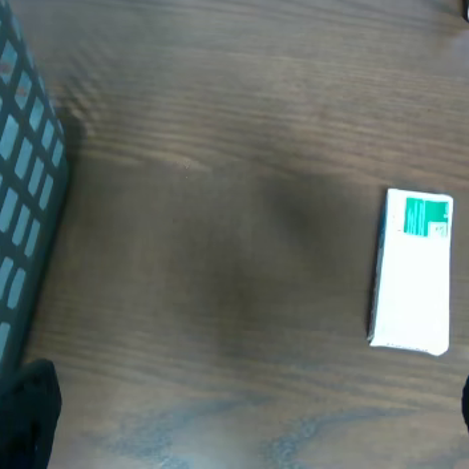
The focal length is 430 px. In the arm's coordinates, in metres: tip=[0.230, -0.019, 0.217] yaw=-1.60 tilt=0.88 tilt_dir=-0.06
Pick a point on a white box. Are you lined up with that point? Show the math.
White box: at (409, 320)
Spot straight below the gripper: (247, 412)
Gap right in the picture ≈ 0.113 m
Gap up in the picture ≈ 0.059 m
Picture right, in the arm's axes = (cos(yaw), sin(yaw)) = (cos(-1.60), sin(-1.60)) = (-0.029, -1.000)
Picture up, in the arm's axes = (-sin(yaw), cos(yaw)) = (1.000, -0.029)
Move = gap right × picture right + gap up × picture up = 0.113 × (-0.029, -1.000) + 0.059 × (1.000, -0.029) = (0.056, -0.115) m
New position = tip + move = (0.230, -0.019) + (0.056, -0.115) = (0.286, -0.134) m
Length of the move = √(0.056² + (-0.115)²) = 0.128 m
Lined up (within 0.02 m)? 0.128 ≥ 0.02, so no
